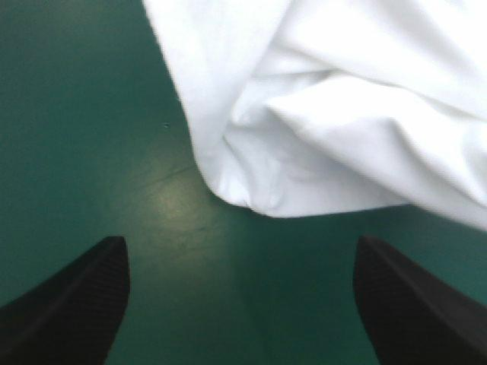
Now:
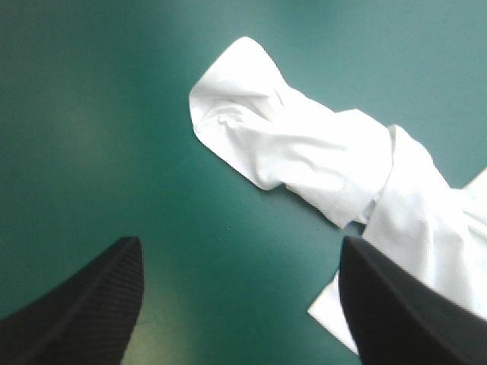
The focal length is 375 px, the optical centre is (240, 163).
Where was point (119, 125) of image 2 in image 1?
out of view
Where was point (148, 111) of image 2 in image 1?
out of view
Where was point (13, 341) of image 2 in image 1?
on the gripper
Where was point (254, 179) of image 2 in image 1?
out of view
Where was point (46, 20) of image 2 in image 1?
out of view
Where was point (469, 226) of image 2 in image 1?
out of view
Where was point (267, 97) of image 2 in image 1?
out of view
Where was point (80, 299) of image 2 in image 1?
on the gripper
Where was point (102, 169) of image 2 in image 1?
out of view
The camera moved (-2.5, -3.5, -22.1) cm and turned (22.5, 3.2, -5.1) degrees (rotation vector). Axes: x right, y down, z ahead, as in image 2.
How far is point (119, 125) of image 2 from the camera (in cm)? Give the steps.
Same point in image 1: out of view, so can't triangulate
Depth by eye ≈ 41.6 cm
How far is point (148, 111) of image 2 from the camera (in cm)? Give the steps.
Same point in image 1: out of view, so can't triangulate
Depth by eye ≈ 41.6 cm
